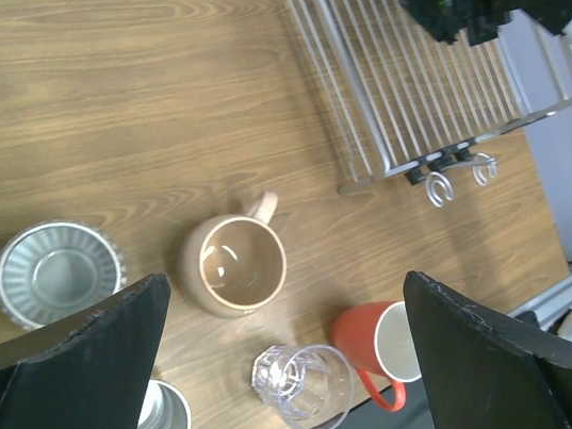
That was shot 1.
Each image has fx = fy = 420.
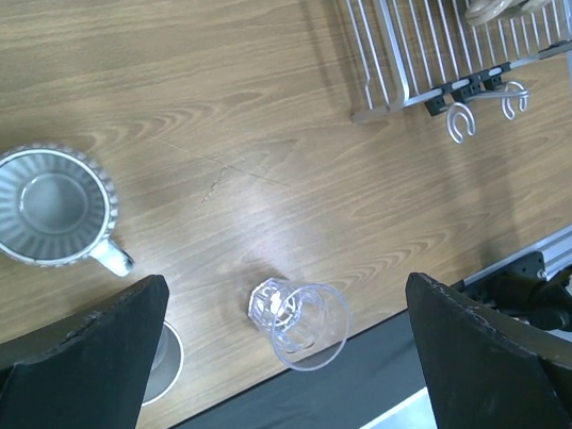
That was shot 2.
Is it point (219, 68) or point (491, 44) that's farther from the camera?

point (491, 44)

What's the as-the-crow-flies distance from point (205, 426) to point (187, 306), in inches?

5.2

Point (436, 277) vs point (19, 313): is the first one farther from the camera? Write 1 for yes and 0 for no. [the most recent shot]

1

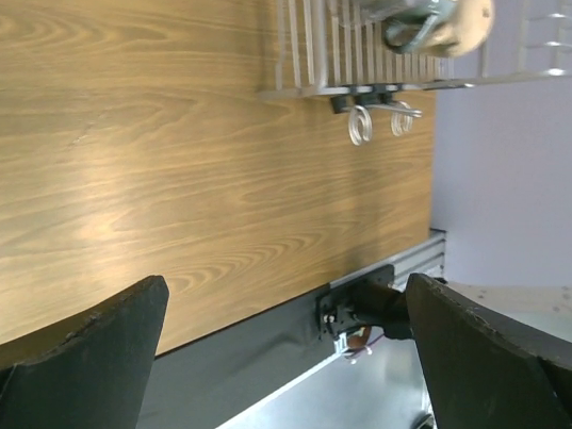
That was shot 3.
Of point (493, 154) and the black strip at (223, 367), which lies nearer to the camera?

black strip at (223, 367)

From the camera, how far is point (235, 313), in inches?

19.2

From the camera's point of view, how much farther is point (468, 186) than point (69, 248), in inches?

18.4

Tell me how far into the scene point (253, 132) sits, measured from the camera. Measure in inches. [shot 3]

18.6

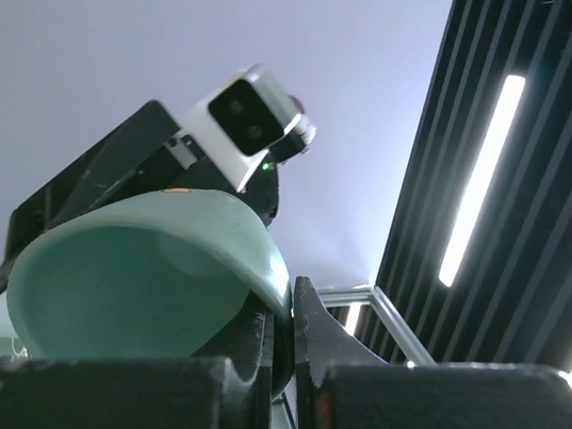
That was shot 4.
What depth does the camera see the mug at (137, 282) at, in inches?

6.3

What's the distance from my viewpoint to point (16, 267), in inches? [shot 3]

12.7

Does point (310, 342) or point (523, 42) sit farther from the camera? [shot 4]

point (523, 42)

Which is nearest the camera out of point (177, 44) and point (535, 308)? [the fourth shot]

point (177, 44)

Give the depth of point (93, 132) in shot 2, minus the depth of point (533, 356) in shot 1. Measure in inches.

12.4

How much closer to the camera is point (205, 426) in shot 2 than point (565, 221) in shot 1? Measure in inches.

14.1

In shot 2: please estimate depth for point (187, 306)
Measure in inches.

16.9

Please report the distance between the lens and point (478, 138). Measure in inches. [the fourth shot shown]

91.3

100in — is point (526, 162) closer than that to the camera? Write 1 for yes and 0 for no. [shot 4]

1

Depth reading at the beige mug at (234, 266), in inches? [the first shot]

17.9

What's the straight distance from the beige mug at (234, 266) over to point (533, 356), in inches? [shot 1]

15.6

